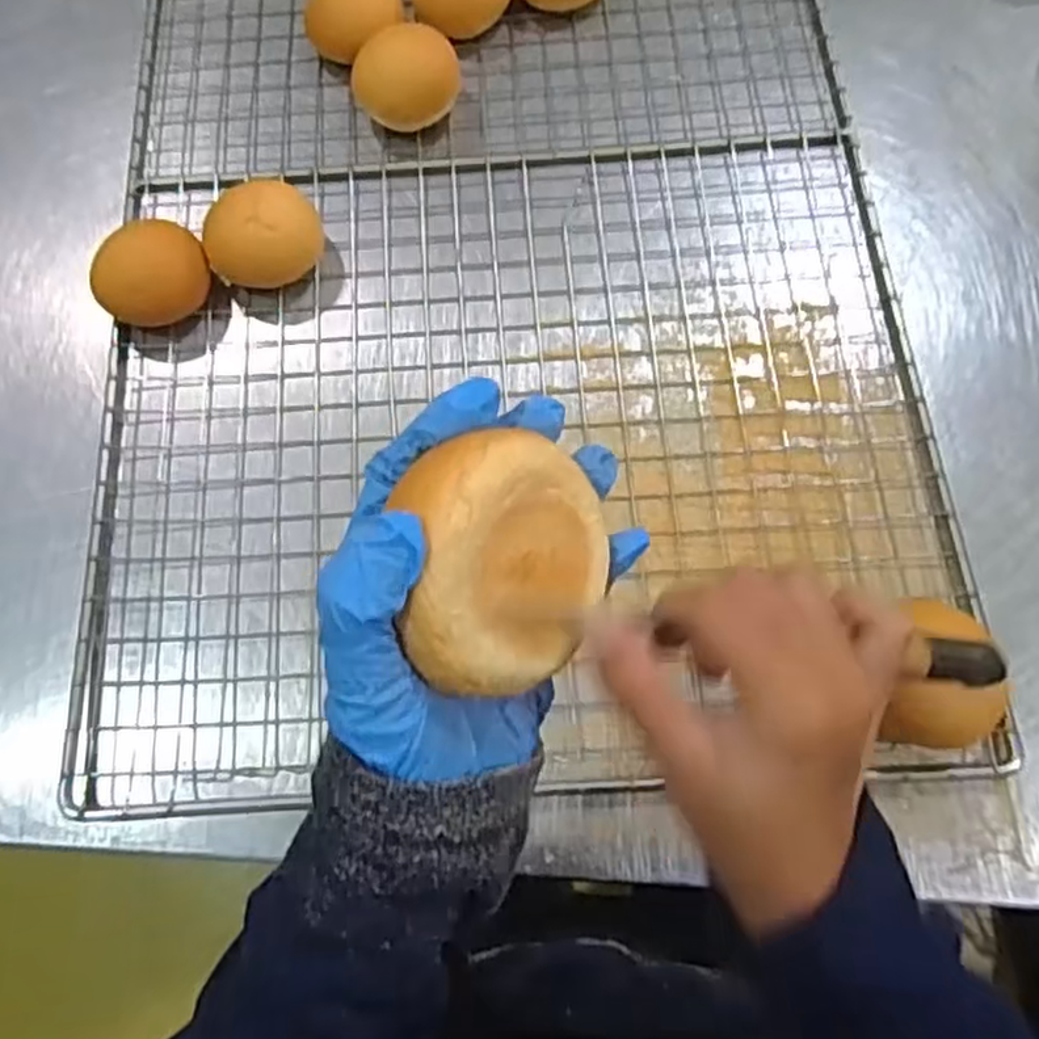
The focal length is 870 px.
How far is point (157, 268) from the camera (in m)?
0.58
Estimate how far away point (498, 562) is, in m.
0.24
